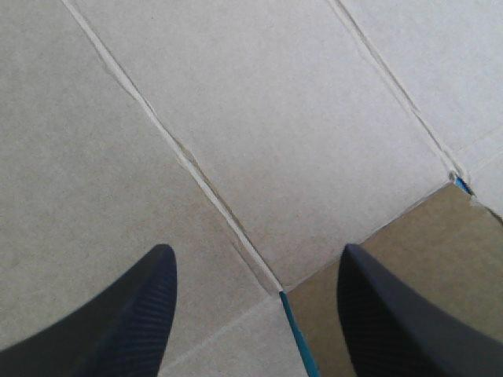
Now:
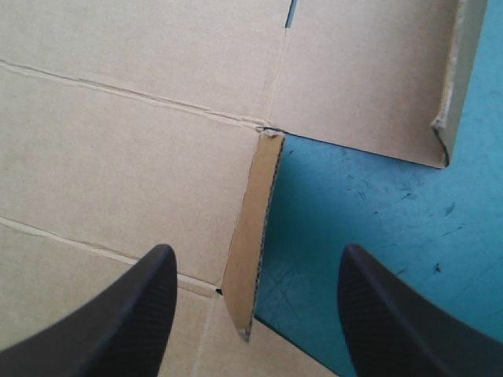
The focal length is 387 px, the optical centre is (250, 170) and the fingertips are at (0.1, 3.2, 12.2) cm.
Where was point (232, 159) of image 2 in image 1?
[399, 183]
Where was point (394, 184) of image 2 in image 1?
out of view
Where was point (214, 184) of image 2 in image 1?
[358, 192]
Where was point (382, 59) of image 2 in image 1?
out of view
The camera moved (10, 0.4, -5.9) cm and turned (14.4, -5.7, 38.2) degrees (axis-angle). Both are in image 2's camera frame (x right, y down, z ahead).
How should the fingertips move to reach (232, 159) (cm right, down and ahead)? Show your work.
In image 1: (399, 183)
Lens distortion: small
Without the rotation = (399, 183) rotated by (-14.4, 5.7, -38.2) degrees = (450, 164)
Shift in x = 450 − 232 = 218 px
Pixels from centre = 450 − 250 = 200 px
Depth = (focal length × move right − pixels from centre × move ahead) / shift = (387 × 10 − 200 × (-5.9)) / 218 = (3870 − (-1180)) / 218 = 5050 / 218 = 23.2 cm
Right of the camera = (x − centre x) × depth / focal length = (232 − 250) × 23.2 / 387 = -1.1 cm
Down from the camera = (y − centre y) × depth / focal length = (159 − 170) × 23.2 / 387 = -0.7 cm
From the fingertips = (right, down, depth) − fingertips = (-1.1, -0.7, 23.2) − (0.1, 3.2, 12.2) = (-1.2, -3.9, 11.0) cm
If I closed now, would that point be between the fingertips? no
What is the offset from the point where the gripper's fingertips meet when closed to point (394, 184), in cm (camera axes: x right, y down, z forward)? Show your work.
In image 1: out of view, so can't triangulate
Estimated depth ≈ 21.7 cm
Right of the camera = (x − centre x) × depth / focal length = (394 − 250) × 21.7 / 387 = 8.1 cm
Down from the camera = (y − centre y) × depth / focal length = (184 − 170) × 21.7 / 387 = 0.8 cm
From the fingertips = (right, down, depth) − fingertips = (8.1, 0.8, 21.7) − (0.1, 3.2, 12.2) = (8.0, -2.4, 9.5) cm
If I closed now, would that point be between the fingertips? no
